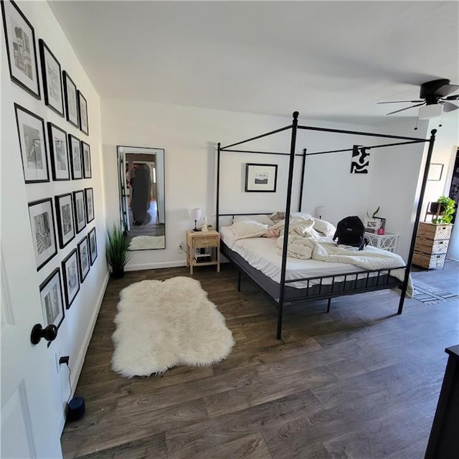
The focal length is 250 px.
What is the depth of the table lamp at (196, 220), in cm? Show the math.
Edge pixels: (196, 208), (196, 231)
Real span ≈ 35.9 cm
Apparent span = 231 - 208 = 23 px
Distance = focal length * real span / apparent span = 250 * 35.9 / 23 = 390.2 cm
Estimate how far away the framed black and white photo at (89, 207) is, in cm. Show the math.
Edge pixels: (87, 188), (90, 222)
Real span ≈ 35.4 cm
Apparent span = sqrt((90 - 87)^2 + (222 - 188)^2) = 34 px
Distance = focal length * real span / apparent span = 250 * 35.4 / 34 = 260.3 cm
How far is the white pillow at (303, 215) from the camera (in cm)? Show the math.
Edge pixels: (290, 214), (312, 216)
Real span ≈ 35.7 cm
Apparent span = sqrt((312 - 290)^2 + (216 - 214)^2) = 22 px
Distance = focal length * real span / apparent span = 250 * 35.7 / 22 = 405.7 cm
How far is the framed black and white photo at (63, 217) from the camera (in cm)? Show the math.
Edge pixels: (62, 194), (67, 244)
Real span ≈ 35.3 cm
Apparent span = sqrt((67 - 62)^2 + (244 - 194)^2) = 50 px
Distance = focal length * real span / apparent span = 250 * 35.3 / 50 = 176.5 cm
